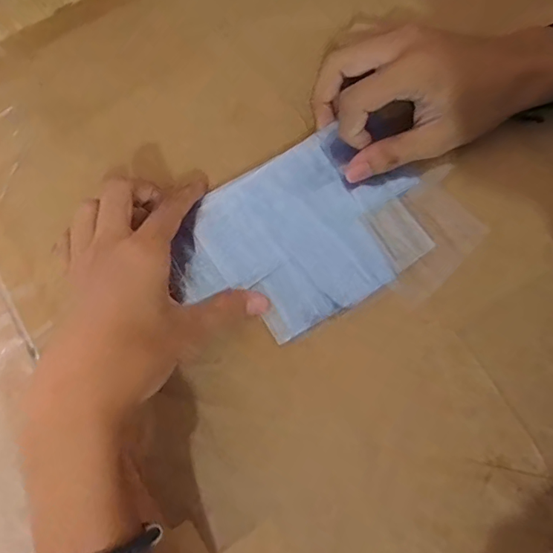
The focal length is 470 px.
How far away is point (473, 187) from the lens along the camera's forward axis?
1.029 feet

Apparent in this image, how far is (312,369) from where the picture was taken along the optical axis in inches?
11.47

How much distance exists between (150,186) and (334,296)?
5.31 inches

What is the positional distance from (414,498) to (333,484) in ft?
0.162

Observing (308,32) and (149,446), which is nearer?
(149,446)

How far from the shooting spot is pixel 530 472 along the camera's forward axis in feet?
0.938

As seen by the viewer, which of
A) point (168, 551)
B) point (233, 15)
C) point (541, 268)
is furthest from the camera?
point (233, 15)

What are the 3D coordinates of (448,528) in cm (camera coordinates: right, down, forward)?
(10.2, 14.9, 27.9)

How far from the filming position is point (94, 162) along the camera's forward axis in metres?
0.323

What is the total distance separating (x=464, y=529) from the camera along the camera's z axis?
10.96 inches

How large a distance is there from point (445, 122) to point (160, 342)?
214 mm

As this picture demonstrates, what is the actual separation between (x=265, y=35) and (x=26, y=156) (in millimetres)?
188

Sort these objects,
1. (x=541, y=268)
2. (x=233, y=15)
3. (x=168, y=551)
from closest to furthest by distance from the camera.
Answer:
(x=168, y=551) < (x=541, y=268) < (x=233, y=15)

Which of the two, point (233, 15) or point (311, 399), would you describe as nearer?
point (311, 399)

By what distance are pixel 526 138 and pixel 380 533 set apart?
0.898 feet

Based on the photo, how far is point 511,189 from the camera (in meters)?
0.318

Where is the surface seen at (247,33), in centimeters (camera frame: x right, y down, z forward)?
(-2.0, -17.2, 33.5)

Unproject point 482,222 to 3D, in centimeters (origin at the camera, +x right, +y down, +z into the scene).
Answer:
(13.5, -3.6, 31.1)

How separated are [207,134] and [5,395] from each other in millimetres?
210

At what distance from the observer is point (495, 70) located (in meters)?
0.287

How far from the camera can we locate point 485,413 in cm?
29.1

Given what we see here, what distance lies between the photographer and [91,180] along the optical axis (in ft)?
1.051
